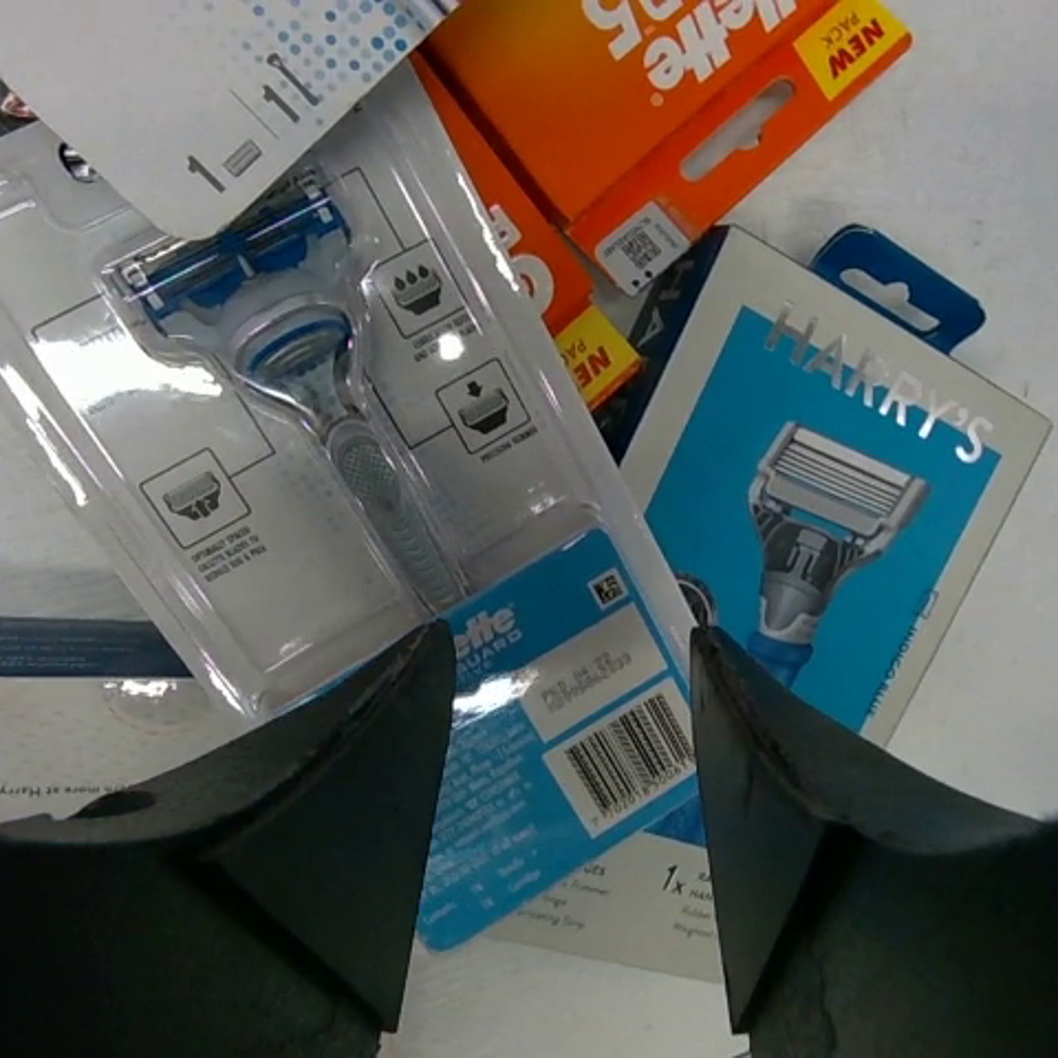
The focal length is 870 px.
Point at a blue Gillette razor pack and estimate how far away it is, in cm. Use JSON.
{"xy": [311, 419], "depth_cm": 17.3}
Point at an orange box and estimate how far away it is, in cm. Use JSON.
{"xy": [600, 98], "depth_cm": 19.2}
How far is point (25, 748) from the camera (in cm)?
18.0
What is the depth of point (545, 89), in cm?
18.8
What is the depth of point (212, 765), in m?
0.09
